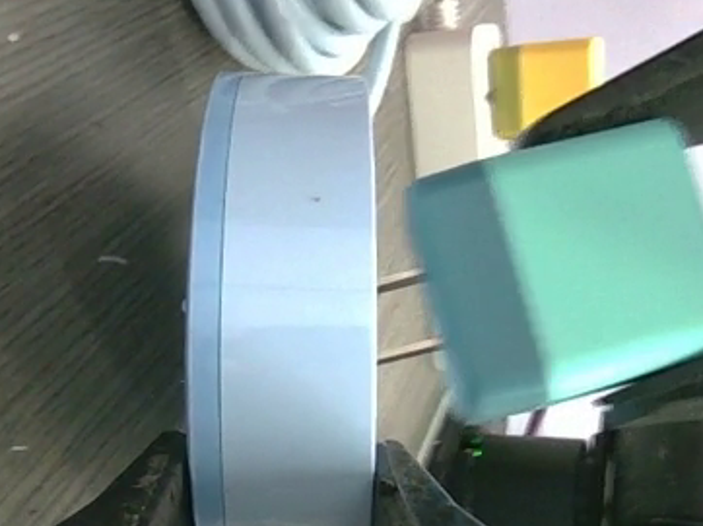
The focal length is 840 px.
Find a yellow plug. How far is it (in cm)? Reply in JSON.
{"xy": [542, 74], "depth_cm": 36.6}
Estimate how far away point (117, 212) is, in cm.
19.0
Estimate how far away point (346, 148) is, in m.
0.13
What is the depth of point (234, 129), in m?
0.13
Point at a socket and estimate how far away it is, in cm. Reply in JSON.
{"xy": [443, 55], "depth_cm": 36.0}
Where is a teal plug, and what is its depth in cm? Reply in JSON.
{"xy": [564, 241], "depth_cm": 13.1}
